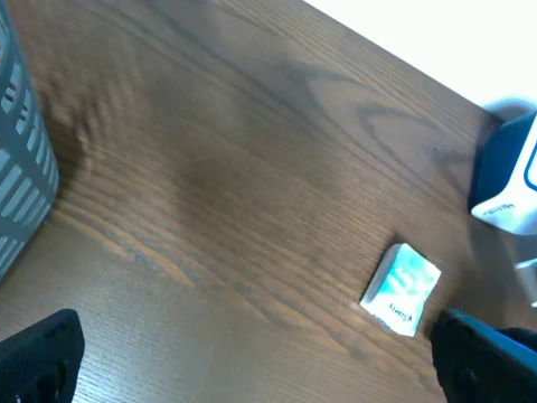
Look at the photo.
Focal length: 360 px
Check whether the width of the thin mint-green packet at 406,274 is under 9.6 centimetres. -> yes
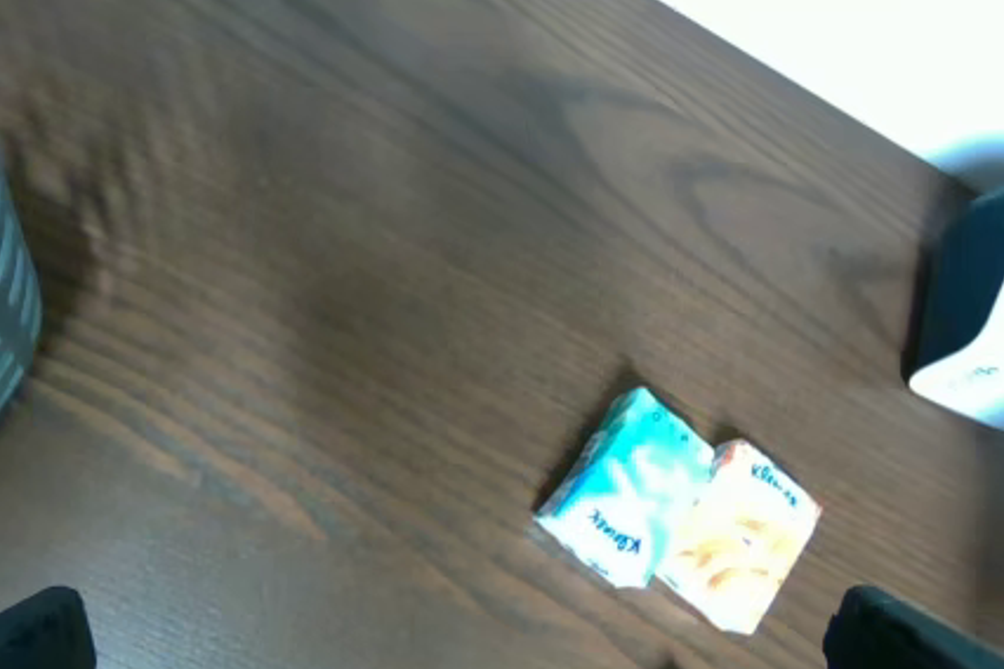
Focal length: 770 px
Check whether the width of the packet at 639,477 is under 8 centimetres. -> yes
